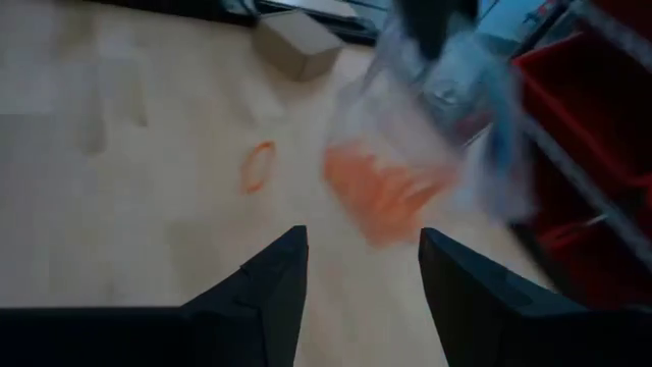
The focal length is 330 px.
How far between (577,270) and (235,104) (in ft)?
4.215

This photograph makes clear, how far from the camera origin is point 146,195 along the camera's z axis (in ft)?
1.051

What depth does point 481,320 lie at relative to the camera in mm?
67

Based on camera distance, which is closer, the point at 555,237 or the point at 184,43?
the point at 184,43

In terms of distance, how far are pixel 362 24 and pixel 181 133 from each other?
1.718ft

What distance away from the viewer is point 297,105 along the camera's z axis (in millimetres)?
501

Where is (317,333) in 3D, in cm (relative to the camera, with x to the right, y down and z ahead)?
(-1.1, 13.7, 30.3)

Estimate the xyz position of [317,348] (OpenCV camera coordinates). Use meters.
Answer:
(-0.011, 0.146, 0.295)

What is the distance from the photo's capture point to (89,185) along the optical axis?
30.4 centimetres

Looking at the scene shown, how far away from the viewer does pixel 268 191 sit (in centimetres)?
38.1

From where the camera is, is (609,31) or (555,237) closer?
(609,31)

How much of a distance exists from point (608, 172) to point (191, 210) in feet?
3.802

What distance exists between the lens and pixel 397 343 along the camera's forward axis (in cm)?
32.8

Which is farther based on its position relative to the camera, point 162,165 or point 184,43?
point 184,43

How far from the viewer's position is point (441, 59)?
19.3 cm

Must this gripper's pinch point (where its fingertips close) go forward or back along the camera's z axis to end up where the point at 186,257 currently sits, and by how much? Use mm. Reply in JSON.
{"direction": "forward", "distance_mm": 190}

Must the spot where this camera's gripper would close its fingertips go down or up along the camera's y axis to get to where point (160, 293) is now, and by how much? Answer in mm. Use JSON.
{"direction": "down", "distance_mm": 71}

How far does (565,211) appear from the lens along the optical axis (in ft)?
3.896

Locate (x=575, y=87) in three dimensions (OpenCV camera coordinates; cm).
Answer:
(85.7, -34.0, 114.3)

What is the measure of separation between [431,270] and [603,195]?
1.210 metres

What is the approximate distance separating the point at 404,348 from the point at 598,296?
1.135 m

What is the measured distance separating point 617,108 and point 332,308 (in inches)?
48.19

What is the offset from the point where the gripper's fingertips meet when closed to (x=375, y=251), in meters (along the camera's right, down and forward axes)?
(0.043, 0.059, 0.278)

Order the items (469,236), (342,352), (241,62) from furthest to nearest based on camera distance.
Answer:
(241,62) → (469,236) → (342,352)

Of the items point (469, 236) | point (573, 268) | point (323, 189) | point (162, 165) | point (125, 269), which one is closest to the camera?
point (125, 269)

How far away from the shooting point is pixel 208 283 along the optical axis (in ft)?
0.959

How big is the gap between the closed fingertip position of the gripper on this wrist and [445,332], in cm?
3.8
